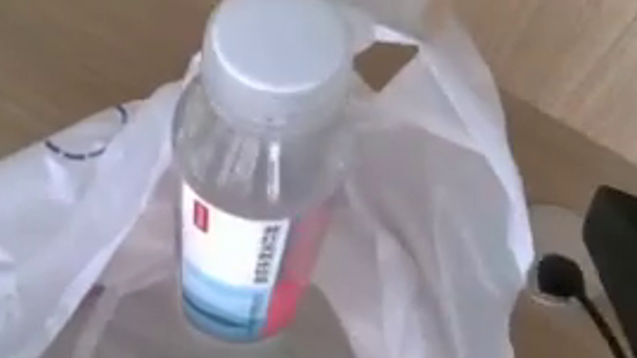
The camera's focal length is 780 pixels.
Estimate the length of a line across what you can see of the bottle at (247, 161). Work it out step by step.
Actual size ≈ 5.3 cm
Edge pixels: (173, 156), (343, 169)
Size in pixels = √((343 − 173)² + (169 − 156)²) = 170 px
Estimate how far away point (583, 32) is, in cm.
37.8
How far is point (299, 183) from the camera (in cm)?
23.7
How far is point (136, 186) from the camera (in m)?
0.282
